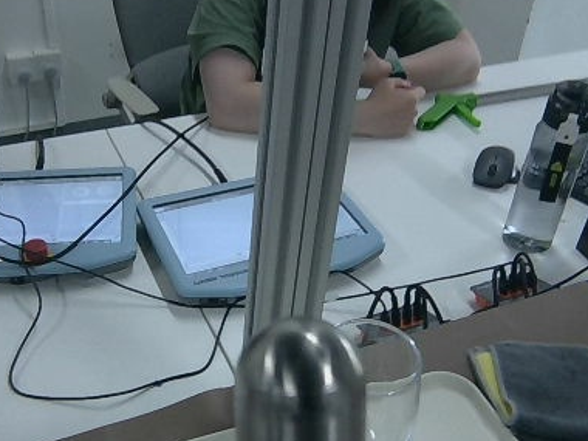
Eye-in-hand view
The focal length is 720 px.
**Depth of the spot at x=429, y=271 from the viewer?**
0.98 m

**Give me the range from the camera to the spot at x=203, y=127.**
1.26 m

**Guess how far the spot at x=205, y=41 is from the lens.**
1.27 m

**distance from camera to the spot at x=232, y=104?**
1.24 m

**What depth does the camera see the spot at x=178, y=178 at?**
1.12 m

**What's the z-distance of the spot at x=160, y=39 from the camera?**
1.80 m

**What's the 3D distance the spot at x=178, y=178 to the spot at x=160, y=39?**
0.80 m

